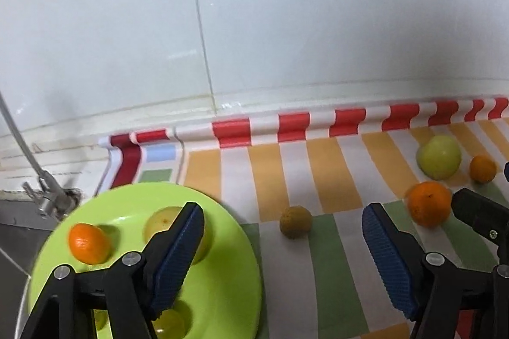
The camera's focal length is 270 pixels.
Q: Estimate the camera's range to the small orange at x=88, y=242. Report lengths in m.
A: 0.163 meters
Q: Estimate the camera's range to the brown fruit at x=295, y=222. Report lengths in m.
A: 0.206 meters
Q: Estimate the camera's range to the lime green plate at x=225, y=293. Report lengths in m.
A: 0.162 meters
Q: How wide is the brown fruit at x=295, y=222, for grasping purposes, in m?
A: 0.027 meters
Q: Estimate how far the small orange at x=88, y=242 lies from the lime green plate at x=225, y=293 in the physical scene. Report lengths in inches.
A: 4.8 inches
